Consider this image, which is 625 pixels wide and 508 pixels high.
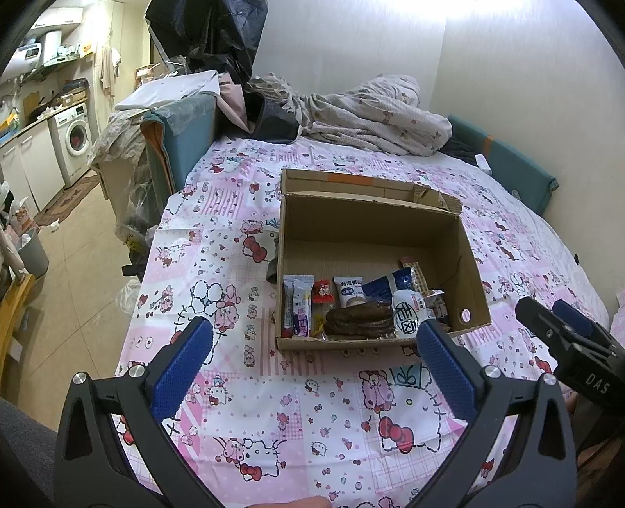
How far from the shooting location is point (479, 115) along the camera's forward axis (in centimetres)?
107.4

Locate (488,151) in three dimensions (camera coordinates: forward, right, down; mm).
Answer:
(1011, 983, -562)

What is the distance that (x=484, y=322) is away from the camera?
0.26 m

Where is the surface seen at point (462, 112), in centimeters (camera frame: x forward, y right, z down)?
(120.9, 100.9, -94.0)

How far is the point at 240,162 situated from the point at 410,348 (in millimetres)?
636

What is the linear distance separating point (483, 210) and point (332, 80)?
129.6cm

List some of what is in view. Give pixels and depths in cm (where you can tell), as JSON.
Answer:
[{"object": "grey bin", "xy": [33, 254]}, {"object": "pink cartoon-print bedsheet", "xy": [274, 410], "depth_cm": 22.9}, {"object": "brown pastry pack", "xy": [359, 319], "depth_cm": 29.4}, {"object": "teal padded headboard", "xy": [512, 160], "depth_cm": 86.5}, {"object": "open cardboard box", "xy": [371, 219], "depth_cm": 34.6}, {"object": "washing machine", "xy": [76, 137]}]

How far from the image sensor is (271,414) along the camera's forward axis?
0.23 metres

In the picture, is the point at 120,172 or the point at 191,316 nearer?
the point at 191,316

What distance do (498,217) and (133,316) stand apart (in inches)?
41.05

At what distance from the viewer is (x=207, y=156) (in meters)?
0.69

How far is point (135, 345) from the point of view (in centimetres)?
26.1

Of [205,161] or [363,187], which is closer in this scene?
[363,187]

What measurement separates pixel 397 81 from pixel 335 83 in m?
0.46

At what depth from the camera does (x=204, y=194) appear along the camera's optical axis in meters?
0.51

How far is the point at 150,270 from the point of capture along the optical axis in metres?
0.37

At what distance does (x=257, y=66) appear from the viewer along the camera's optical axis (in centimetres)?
121.1

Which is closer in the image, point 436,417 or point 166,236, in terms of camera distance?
point 436,417
